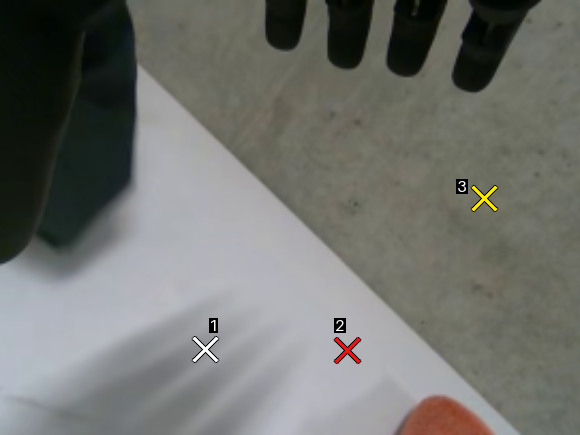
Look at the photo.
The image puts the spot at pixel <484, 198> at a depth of 23.7 in.
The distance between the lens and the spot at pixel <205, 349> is 12.9 in.
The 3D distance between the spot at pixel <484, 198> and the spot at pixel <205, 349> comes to 17.3 in.
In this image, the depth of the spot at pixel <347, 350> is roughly 18.4 in.
